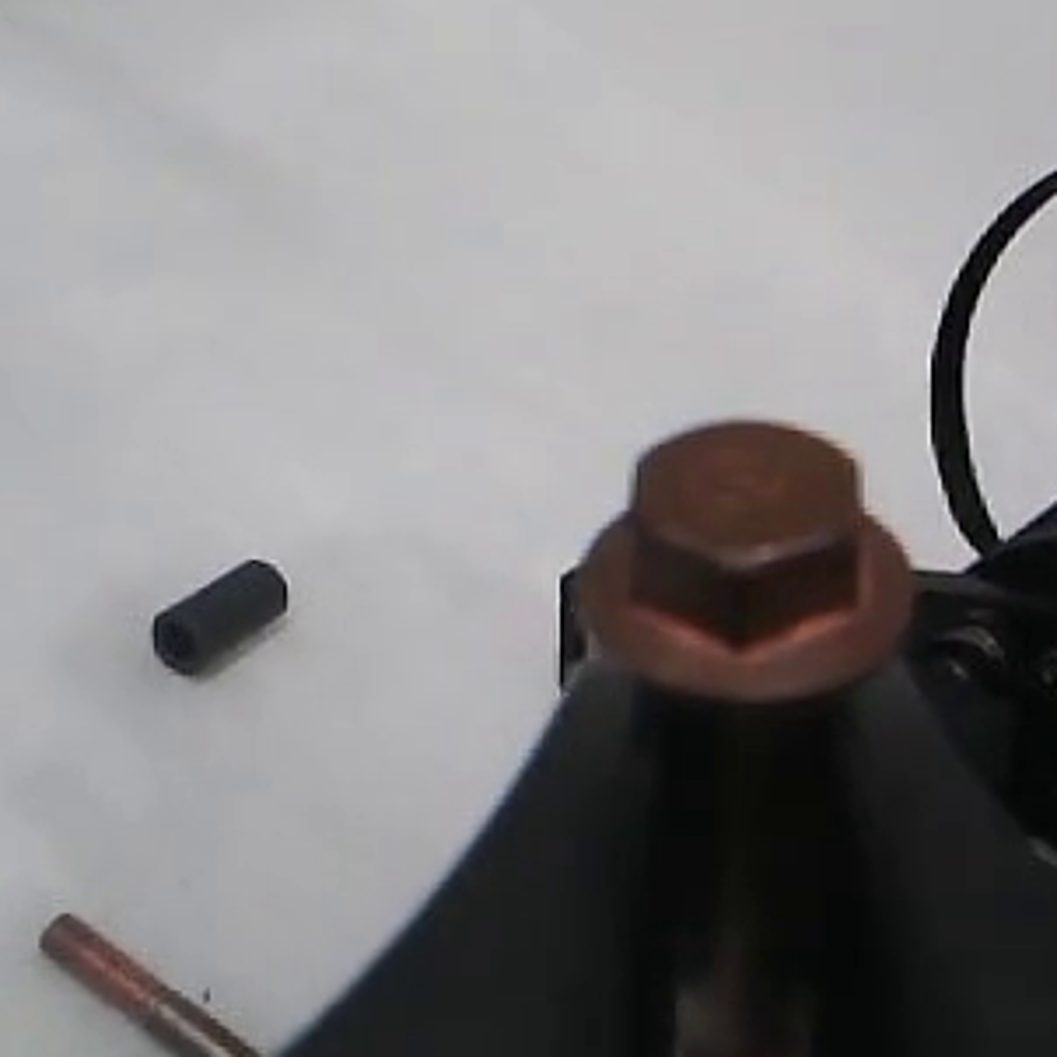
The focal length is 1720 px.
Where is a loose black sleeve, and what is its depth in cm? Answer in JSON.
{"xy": [218, 617], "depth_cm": 43.9}
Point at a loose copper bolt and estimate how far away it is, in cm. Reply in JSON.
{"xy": [148, 999], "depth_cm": 35.7}
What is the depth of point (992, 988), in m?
0.076
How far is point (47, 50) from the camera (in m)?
0.624
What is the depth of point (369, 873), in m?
0.416
